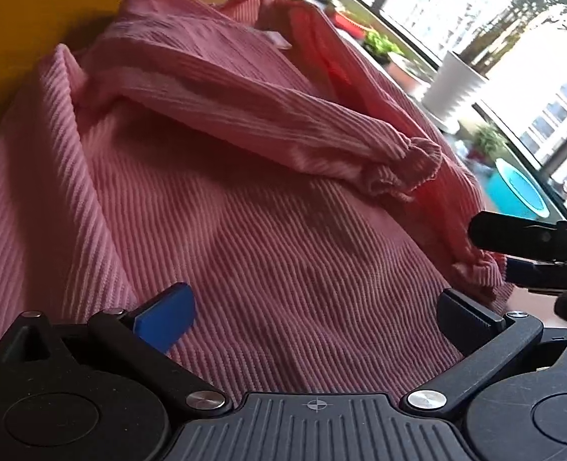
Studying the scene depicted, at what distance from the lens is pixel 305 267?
194mm

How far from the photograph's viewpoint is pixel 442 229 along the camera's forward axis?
250 millimetres

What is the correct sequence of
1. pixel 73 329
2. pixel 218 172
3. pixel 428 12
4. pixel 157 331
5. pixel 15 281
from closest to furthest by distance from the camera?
pixel 73 329, pixel 157 331, pixel 15 281, pixel 218 172, pixel 428 12

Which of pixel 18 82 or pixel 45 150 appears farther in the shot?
pixel 18 82

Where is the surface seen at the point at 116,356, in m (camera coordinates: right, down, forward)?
(-0.040, 0.030, 0.079)

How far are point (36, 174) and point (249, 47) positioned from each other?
0.181m

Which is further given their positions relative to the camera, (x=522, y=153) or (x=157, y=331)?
(x=522, y=153)

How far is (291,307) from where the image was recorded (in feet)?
0.587

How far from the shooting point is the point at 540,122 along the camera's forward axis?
1.664 m

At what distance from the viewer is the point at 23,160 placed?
0.153m

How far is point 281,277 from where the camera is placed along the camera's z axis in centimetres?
18.8

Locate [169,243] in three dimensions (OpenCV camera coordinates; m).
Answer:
(-0.056, 0.007, 0.178)

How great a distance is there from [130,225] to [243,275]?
2.42 inches

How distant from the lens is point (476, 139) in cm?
180.0

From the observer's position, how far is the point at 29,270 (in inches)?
5.36

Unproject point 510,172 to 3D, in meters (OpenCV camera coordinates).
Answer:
(1.169, -0.281, 1.662)

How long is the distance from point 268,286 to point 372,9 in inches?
122.80

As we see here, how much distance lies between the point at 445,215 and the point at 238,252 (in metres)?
0.150

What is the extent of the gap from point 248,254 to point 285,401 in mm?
131

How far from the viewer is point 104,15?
29.3 cm

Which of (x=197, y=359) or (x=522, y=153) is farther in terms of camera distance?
(x=522, y=153)

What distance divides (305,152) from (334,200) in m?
0.032

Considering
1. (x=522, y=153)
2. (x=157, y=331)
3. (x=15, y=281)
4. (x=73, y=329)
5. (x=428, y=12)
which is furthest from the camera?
(x=428, y=12)
